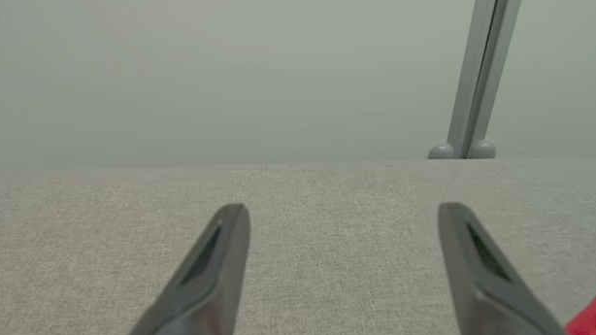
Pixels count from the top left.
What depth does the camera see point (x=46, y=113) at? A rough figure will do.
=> 26 in from the camera.
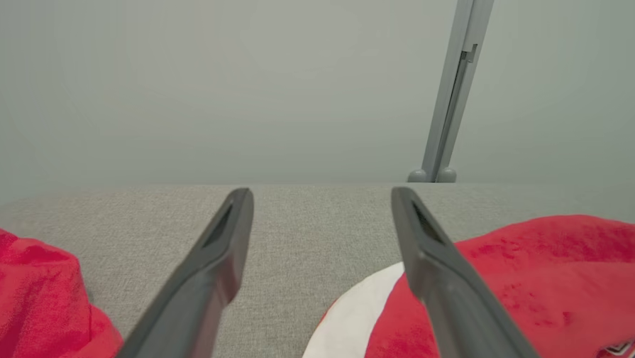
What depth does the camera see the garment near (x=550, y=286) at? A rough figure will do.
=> 8 in from the camera.
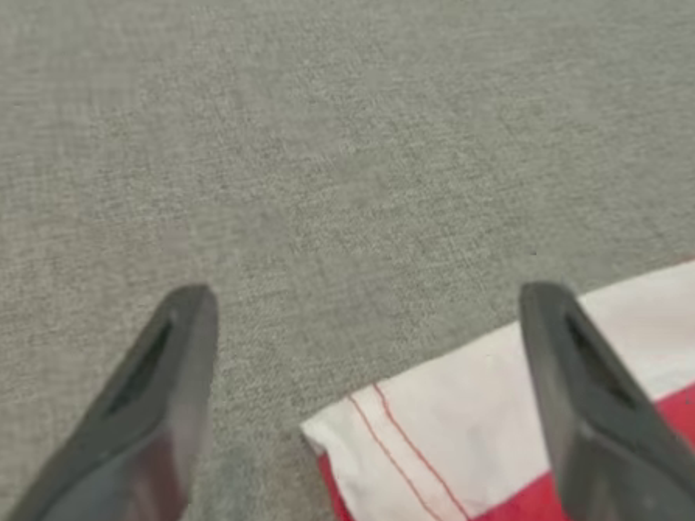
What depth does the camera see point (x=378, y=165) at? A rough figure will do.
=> 8 in from the camera.
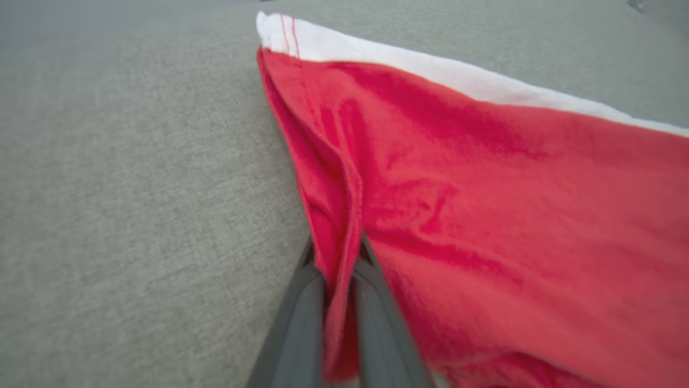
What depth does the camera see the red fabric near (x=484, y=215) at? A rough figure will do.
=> 4 in from the camera.
